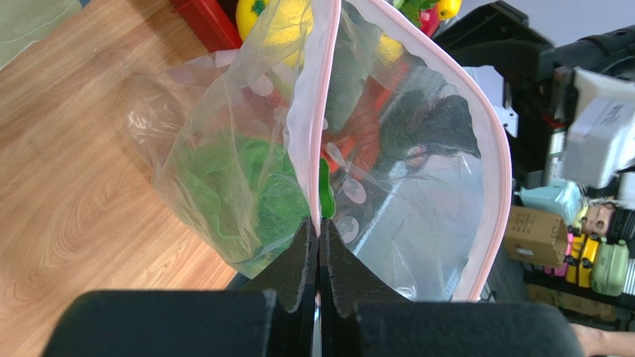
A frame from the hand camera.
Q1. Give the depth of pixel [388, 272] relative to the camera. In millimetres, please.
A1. I'd say 181 millimetres.

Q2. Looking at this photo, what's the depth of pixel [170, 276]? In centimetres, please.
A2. 38.5 centimetres or so.

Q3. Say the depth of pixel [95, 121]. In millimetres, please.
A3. I'd estimate 324 millimetres.

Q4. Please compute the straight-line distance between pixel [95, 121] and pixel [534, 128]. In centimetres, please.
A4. They're about 37.6 centimetres apart.

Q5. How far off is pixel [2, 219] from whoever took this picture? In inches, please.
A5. I'd say 11.3 inches.

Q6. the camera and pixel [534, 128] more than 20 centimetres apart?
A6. yes

